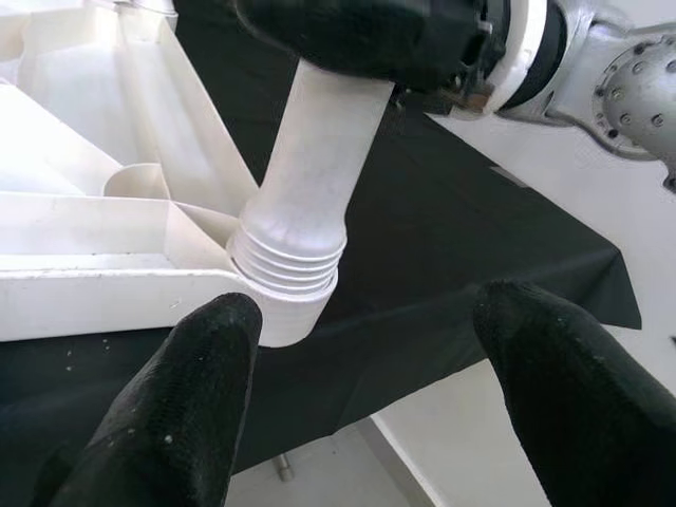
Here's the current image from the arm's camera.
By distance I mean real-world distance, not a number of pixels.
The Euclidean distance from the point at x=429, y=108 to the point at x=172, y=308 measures 150 millimeters.
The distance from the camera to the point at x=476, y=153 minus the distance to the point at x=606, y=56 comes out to 468 millimeters.
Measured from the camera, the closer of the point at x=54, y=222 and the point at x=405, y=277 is the point at x=54, y=222.
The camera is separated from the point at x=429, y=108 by 188 millimeters.
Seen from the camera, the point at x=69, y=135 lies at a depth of 231 millimeters.
